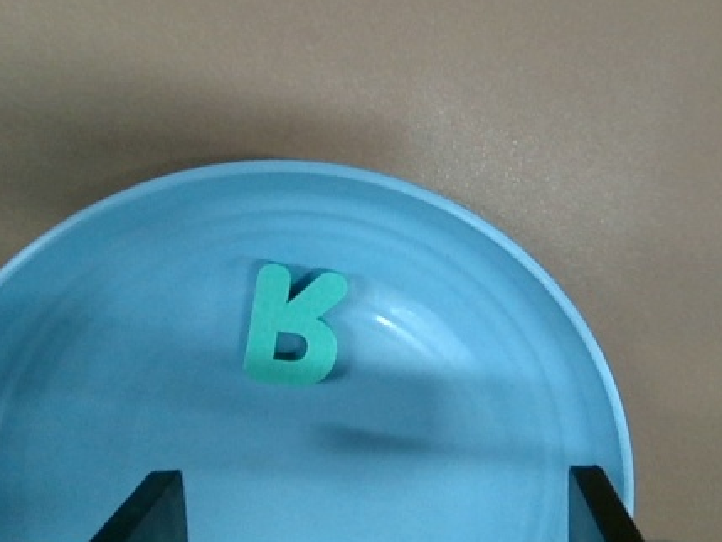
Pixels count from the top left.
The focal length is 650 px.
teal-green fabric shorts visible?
No
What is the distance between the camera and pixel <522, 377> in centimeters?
19.1cm
